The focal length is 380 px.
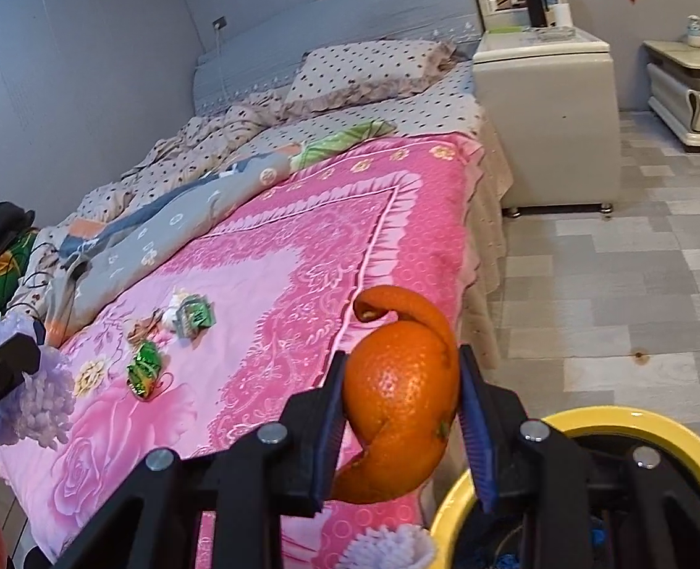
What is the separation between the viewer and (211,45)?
2.40 m

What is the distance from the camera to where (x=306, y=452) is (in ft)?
0.26

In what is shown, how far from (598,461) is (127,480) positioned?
0.10m

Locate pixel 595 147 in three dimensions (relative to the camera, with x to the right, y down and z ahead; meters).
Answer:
(0.778, -0.439, 0.977)

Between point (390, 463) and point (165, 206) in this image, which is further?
point (165, 206)

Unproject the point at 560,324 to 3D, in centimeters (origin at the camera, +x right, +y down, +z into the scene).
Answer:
(54.5, 11.1, 88.3)

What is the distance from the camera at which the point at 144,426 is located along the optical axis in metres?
0.42

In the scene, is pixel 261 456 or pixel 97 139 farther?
pixel 97 139

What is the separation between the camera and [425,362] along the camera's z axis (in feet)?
0.32

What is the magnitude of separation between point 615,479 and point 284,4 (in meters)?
2.80

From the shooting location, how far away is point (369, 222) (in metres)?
0.56

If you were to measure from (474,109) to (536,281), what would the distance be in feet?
1.82

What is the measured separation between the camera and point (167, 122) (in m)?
2.26

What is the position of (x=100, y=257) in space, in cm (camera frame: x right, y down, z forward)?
(-73.5, -6.7, 93.4)

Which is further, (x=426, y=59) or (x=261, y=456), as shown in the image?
(x=426, y=59)

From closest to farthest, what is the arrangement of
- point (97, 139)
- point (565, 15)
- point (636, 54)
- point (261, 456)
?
point (261, 456), point (565, 15), point (636, 54), point (97, 139)

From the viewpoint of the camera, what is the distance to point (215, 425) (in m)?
0.37

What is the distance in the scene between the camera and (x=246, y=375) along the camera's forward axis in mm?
415

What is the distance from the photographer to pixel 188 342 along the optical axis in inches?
21.51

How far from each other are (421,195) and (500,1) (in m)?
1.68

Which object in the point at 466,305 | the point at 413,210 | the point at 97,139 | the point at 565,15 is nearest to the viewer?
the point at 413,210

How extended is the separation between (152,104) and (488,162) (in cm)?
227.4

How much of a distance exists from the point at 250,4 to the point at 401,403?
2.92m
